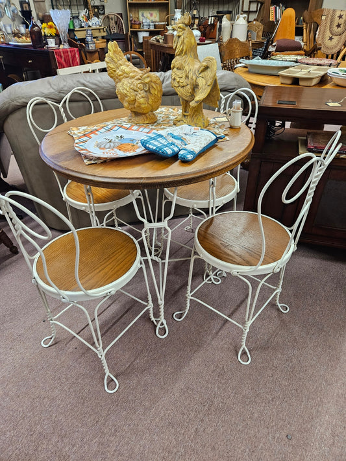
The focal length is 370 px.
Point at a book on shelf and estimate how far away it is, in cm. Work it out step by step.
Pixel: (322, 141)
Edges: (306, 141), (345, 142)
Size in pixels = √((345 − 306)² + (142 − 141)²) = 39 px
Real size ≈ 16.1 cm
Distance from the camera = focal length × real size / size in pixels = 370 × 16.1 / 39 = 152.7 cm
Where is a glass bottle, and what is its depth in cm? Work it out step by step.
Pixel: (36, 35)
Edges: (32, 17), (39, 47)
Size in pixels = √((39 − 32)² + (47 − 17)²) = 31 px
Real size ≈ 26.0 cm
Distance from the camera = focal length × real size / size in pixels = 370 × 26.0 / 31 = 310.3 cm
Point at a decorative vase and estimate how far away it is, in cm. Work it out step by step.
Pixel: (61, 24)
Edges: (59, 10), (66, 47)
Size in pixels = √((66 − 59)² + (47 − 10)²) = 38 px
Real size ≈ 31.9 cm
Distance from the camera = focal length × real size / size in pixels = 370 × 31.9 / 38 = 310.6 cm
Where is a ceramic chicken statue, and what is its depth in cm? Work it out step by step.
Pixel: (192, 76)
Edges: (183, 15), (201, 127)
Size in pixels = √((201 − 183)² + (127 − 15)²) = 113 px
Real size ≈ 36.2 cm
Distance from the camera = focal length × real size / size in pixels = 370 × 36.2 / 113 = 118.5 cm
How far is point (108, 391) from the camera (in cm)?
116.3
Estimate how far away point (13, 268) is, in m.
1.617
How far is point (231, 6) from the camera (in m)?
4.455
